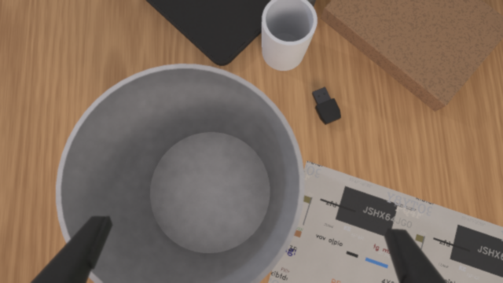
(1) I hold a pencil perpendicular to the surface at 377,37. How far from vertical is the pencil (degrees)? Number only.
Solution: 0
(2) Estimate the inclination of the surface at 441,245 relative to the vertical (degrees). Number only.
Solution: 90
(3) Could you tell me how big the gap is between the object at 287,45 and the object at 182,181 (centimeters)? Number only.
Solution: 6.1
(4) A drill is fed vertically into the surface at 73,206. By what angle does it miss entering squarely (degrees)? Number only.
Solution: 88
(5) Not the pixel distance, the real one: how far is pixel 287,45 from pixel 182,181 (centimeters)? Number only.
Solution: 13.3
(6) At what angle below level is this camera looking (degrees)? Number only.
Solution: 80
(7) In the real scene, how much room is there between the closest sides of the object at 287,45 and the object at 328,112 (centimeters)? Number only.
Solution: 2.7
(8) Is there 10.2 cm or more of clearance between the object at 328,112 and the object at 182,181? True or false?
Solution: false
